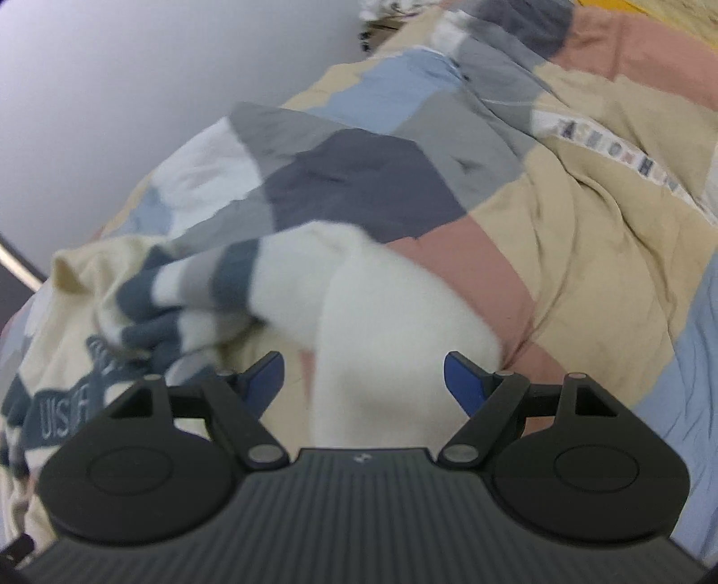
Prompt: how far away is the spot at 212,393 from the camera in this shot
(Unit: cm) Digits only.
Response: 7.9

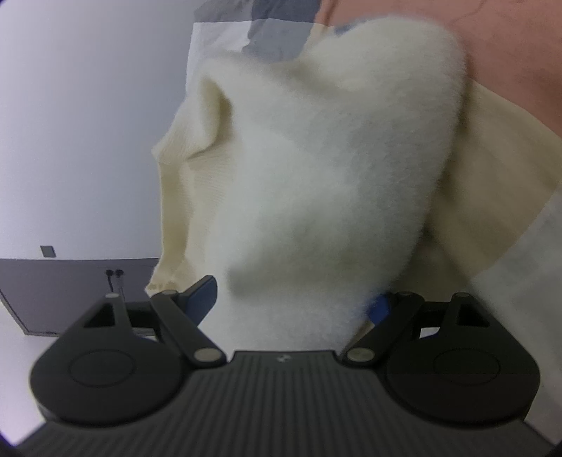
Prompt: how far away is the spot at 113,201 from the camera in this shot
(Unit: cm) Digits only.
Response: 104.2

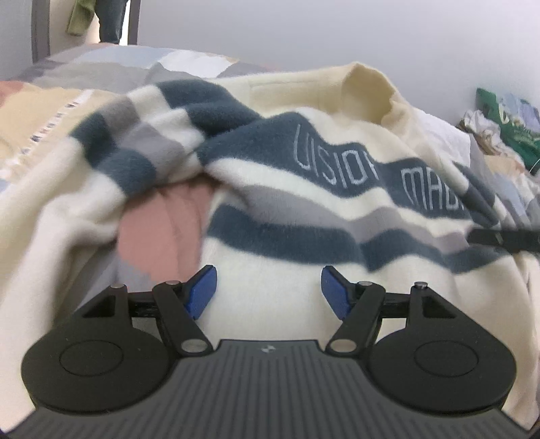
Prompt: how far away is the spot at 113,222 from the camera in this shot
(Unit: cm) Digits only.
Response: 17.4

